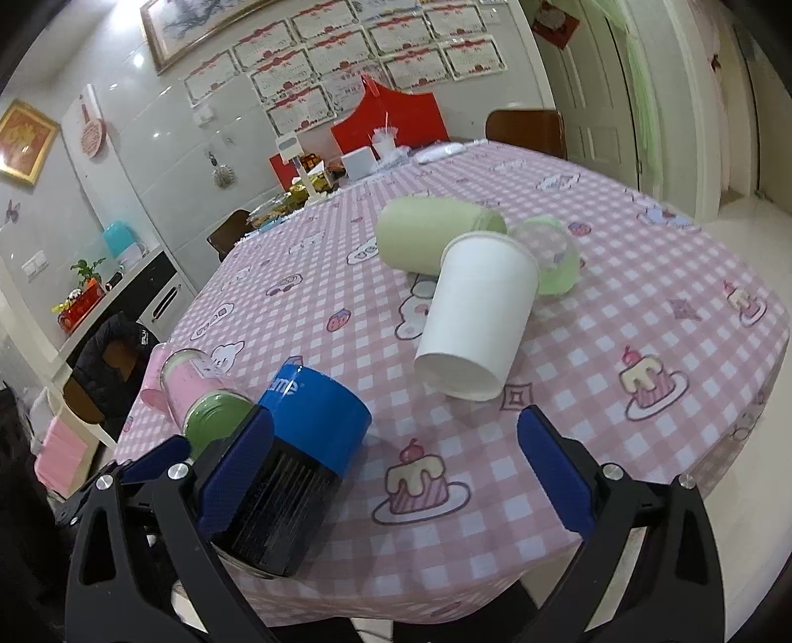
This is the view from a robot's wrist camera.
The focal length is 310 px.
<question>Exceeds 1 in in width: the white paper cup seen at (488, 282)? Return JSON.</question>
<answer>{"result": true}</answer>
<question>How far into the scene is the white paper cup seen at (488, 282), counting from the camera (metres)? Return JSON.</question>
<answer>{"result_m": 0.167}</answer>
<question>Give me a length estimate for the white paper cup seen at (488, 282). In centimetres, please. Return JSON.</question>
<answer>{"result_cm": 10.6}</answer>
